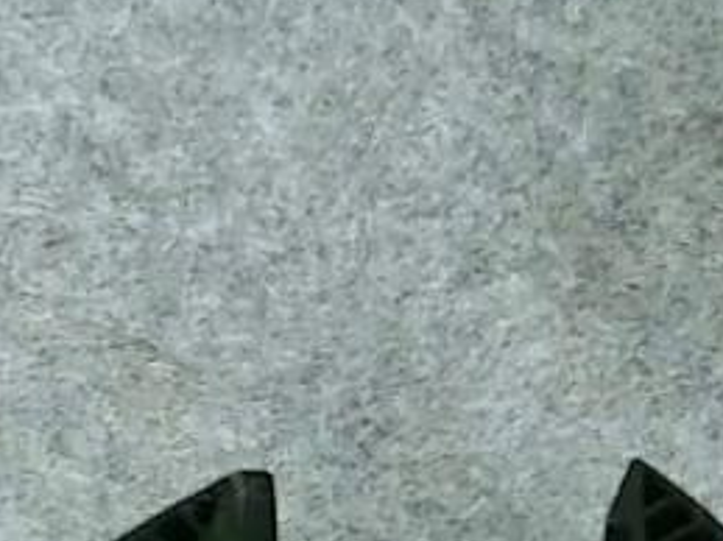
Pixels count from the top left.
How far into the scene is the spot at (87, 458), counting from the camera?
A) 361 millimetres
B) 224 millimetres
B
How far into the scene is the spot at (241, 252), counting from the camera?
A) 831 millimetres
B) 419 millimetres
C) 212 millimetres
C
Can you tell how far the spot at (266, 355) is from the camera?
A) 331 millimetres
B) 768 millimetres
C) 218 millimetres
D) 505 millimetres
C
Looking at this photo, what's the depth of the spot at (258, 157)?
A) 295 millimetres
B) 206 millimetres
B
